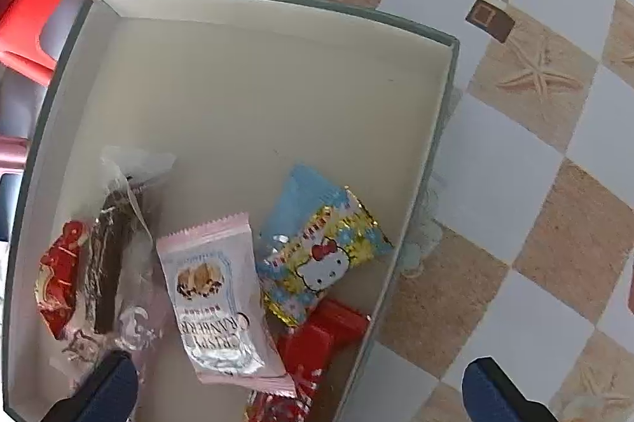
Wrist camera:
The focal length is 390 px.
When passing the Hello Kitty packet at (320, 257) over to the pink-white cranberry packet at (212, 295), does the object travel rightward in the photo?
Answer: no
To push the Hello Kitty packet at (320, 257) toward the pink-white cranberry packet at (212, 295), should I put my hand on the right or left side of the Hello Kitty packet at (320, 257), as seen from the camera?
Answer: right
